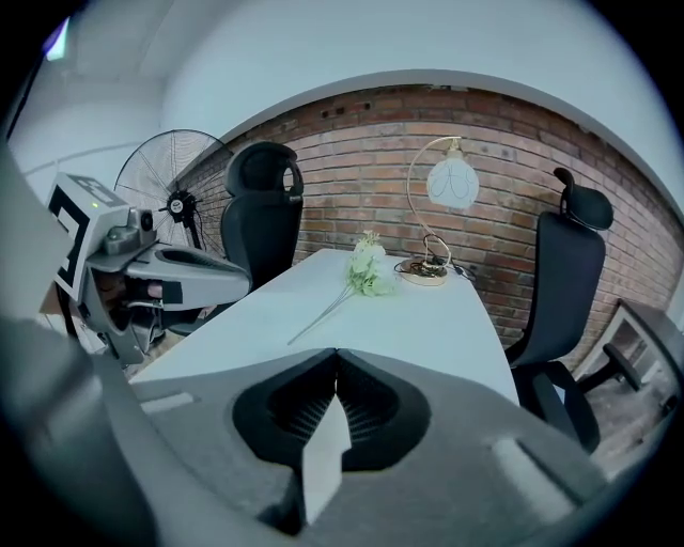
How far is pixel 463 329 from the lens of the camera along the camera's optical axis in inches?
10.68

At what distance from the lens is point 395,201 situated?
59.9 cm

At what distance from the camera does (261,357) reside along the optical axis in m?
0.240

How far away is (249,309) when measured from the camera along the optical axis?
35.8 centimetres

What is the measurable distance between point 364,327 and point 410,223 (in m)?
0.490

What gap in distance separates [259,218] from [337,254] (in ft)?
1.188

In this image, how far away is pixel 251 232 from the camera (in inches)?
14.57

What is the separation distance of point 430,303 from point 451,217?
1.296ft

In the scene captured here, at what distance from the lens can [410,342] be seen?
263mm

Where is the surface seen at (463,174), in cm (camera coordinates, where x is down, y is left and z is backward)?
(-21.4, -27.3, -27.5)

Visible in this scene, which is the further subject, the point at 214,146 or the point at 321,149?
the point at 214,146

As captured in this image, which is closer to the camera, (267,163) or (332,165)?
(267,163)

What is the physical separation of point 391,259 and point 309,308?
1.296 feet

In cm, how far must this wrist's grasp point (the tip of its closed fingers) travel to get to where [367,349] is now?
17.8

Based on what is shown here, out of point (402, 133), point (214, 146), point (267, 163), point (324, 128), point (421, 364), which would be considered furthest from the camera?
point (214, 146)

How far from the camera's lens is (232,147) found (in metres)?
0.824

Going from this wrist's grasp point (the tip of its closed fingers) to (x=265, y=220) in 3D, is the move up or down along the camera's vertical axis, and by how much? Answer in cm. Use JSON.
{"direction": "up", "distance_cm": 19.3}

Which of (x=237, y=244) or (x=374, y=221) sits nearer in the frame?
(x=237, y=244)

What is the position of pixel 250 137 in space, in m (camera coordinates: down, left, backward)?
(-0.812, 0.542, -0.737)

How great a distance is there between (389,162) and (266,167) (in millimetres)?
448

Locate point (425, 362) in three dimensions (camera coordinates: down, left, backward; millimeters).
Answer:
(148, -138, -222)

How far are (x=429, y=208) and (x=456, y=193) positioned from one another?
279 mm

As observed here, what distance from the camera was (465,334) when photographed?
0.258 meters

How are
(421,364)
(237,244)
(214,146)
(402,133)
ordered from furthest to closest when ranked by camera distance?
(214,146)
(402,133)
(237,244)
(421,364)

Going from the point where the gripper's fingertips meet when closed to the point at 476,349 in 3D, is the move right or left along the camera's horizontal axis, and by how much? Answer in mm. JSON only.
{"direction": "right", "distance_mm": 252}

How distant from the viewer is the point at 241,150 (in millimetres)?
328

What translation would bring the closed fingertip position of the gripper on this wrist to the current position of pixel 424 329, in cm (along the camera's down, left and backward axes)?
(6.3, -17.4, -18.0)
